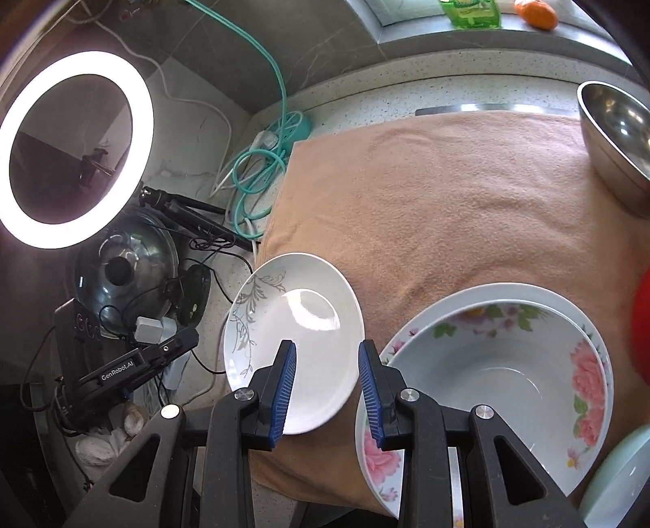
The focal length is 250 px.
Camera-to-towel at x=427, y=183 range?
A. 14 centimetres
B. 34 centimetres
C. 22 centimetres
C

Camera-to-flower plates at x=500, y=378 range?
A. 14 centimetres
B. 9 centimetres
A

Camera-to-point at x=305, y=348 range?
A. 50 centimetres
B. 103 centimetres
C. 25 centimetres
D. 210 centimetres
C

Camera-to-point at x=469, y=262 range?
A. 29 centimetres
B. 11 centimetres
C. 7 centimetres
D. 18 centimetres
D

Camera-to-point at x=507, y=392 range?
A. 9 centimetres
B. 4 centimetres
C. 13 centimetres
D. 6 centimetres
C

